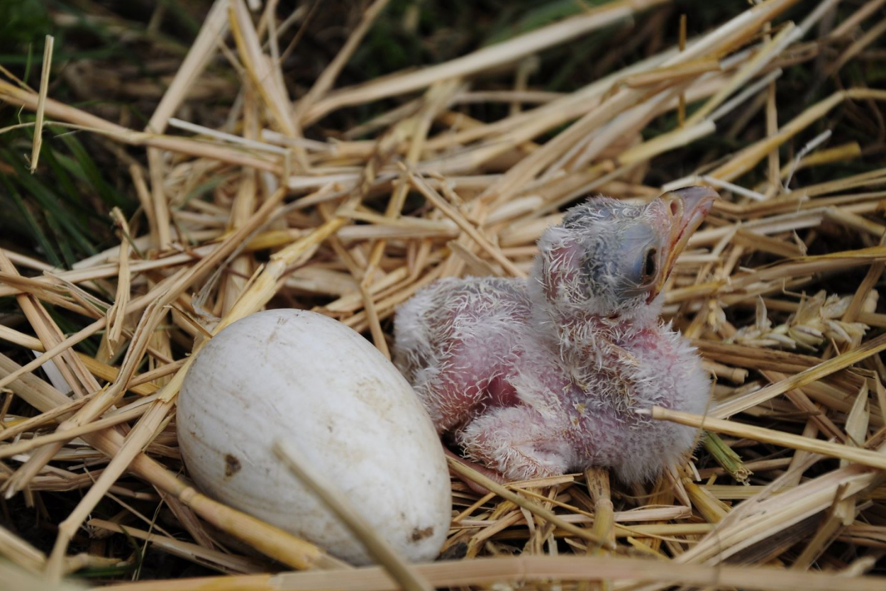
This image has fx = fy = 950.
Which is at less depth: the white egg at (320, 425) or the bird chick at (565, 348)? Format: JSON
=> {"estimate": "white egg"}
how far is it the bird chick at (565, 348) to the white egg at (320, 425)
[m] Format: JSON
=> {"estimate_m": 0.07}
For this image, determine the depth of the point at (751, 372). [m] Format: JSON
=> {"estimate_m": 0.27}
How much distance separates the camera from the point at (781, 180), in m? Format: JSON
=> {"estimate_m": 0.30}
